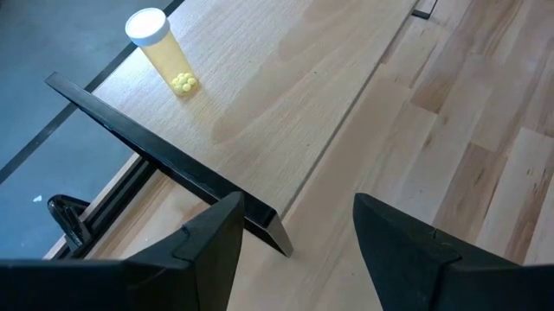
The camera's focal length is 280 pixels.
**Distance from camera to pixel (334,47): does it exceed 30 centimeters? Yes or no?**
No

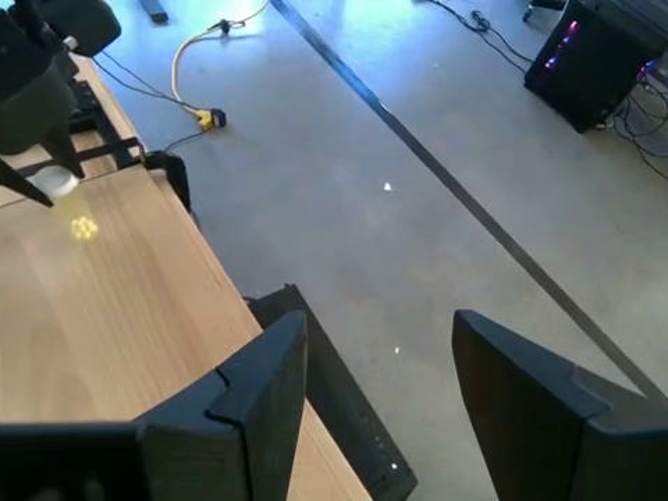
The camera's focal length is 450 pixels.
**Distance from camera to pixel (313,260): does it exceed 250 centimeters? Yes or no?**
No

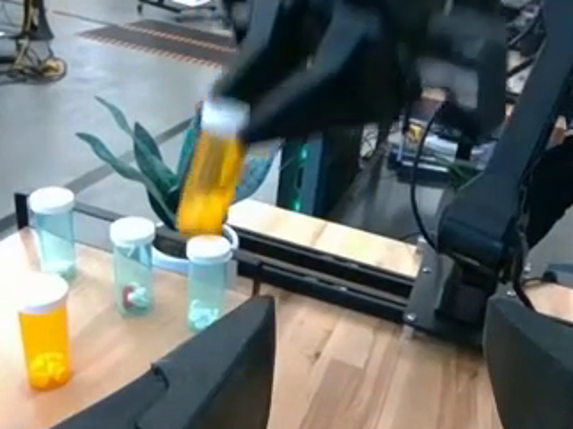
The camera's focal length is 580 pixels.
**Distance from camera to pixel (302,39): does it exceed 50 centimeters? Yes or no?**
No

